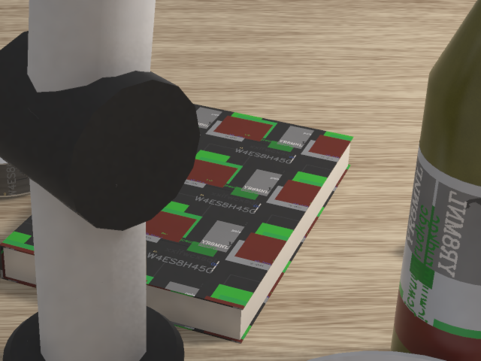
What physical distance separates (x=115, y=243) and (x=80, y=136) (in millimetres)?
75

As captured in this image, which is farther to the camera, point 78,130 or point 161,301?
point 161,301

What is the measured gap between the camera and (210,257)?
2.153 feet

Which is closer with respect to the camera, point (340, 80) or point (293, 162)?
point (293, 162)

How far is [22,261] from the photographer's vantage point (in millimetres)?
660

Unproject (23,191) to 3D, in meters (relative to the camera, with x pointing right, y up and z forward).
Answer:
(-0.153, -0.008, 0.753)

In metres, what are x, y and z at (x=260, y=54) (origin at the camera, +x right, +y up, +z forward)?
(0.019, 0.118, 1.001)

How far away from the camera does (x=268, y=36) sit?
3.414 feet

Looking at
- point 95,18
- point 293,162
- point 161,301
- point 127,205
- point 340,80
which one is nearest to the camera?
point 95,18

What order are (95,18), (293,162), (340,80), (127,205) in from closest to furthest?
(95,18)
(127,205)
(293,162)
(340,80)

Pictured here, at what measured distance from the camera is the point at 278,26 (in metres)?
1.064

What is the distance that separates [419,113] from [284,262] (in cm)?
27.2

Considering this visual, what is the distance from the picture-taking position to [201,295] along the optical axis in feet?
2.038

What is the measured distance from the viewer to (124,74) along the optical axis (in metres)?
0.465

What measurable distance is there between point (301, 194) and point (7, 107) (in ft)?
0.953

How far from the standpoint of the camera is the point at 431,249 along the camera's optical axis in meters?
0.526

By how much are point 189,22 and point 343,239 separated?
40.8 cm

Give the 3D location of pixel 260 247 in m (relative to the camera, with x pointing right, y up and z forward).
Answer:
(0.013, -0.042, 0.669)

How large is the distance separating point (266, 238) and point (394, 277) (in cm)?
8.8

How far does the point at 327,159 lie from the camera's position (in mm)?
773

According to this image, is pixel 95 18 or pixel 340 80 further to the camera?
pixel 340 80

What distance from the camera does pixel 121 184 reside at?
0.474 meters

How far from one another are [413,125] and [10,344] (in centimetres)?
43.9
